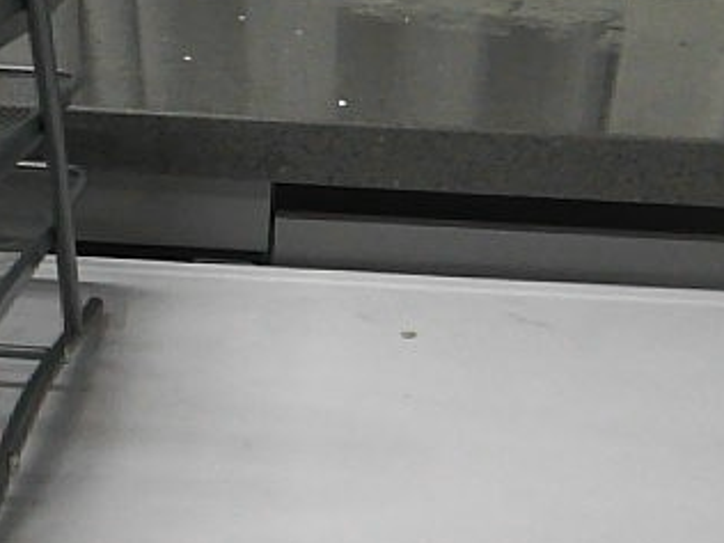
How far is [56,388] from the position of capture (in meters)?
0.541

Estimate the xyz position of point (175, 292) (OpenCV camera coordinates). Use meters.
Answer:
(-0.110, 0.012, 0.659)

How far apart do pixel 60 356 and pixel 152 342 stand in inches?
2.80

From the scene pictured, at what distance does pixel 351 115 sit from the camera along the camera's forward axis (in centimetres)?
69.2

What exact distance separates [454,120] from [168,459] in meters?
0.302

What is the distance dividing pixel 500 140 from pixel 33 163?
0.893 ft

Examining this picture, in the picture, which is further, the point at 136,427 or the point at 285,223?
the point at 285,223

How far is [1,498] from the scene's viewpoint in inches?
16.95

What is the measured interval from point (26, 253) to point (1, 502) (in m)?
0.125

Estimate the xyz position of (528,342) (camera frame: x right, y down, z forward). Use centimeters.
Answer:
(9.1, 3.9, 62.9)

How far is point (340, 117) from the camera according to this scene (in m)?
0.685

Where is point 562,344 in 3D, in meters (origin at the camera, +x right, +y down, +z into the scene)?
(0.109, 0.041, 0.630)

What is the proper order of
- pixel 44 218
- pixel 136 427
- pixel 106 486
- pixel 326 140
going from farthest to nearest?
1. pixel 326 140
2. pixel 44 218
3. pixel 136 427
4. pixel 106 486

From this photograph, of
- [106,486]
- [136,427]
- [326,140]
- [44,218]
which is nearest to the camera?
[106,486]

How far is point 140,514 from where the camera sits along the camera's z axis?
45.0 cm

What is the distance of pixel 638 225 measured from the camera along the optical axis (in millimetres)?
719

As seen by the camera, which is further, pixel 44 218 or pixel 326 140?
pixel 326 140

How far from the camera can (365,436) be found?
522mm

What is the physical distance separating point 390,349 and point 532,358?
7.6 cm

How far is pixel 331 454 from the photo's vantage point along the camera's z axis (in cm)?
50.5

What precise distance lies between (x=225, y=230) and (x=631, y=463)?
0.296 meters

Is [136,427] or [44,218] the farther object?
[44,218]

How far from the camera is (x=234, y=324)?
62.3 centimetres
